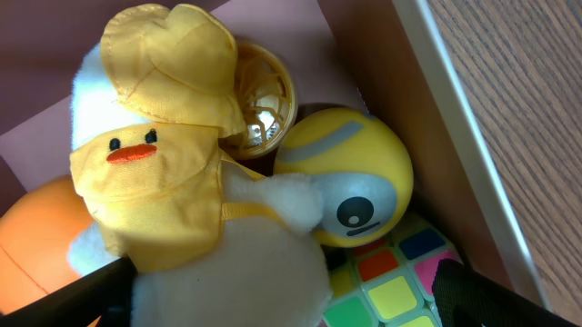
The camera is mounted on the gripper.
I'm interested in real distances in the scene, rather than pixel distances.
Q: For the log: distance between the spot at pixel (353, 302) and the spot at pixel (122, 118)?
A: Roughly 10.1 centimeters.
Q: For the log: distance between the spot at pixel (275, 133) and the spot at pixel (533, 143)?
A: Roughly 13.6 centimeters.
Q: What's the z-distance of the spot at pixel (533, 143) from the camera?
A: Roughly 15.3 centimeters.
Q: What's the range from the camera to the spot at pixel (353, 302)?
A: Roughly 11.2 centimeters.
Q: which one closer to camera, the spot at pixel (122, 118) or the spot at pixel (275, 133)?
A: The spot at pixel (122, 118).
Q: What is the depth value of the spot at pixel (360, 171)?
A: Roughly 10.9 centimeters.
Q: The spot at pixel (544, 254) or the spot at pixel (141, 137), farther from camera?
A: The spot at pixel (544, 254).
